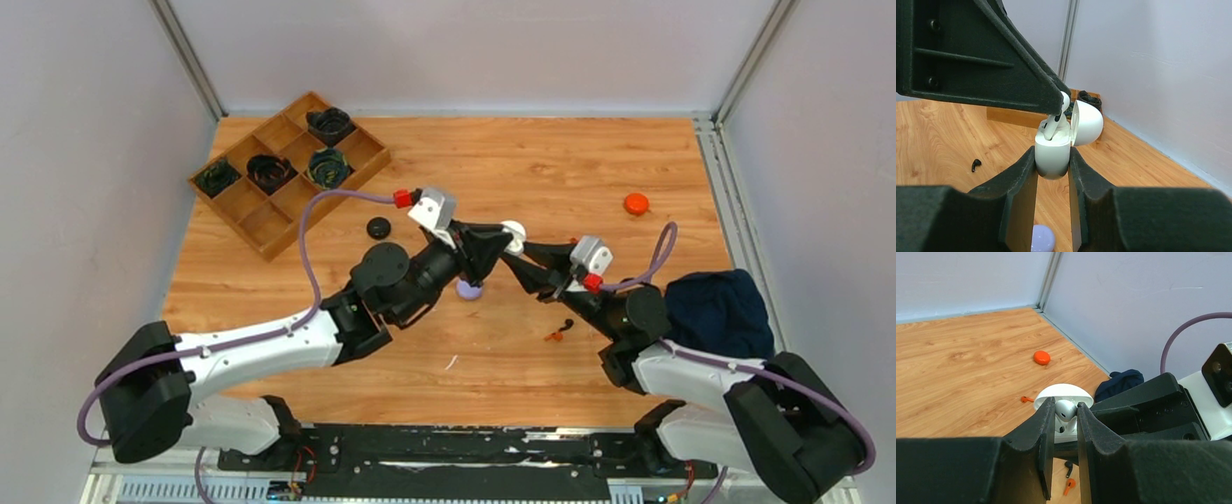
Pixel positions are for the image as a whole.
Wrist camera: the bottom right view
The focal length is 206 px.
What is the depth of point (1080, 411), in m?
0.12
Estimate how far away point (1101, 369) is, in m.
0.69
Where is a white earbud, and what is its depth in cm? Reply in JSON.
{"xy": [1065, 409], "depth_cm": 14.4}
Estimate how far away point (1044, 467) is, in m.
0.08
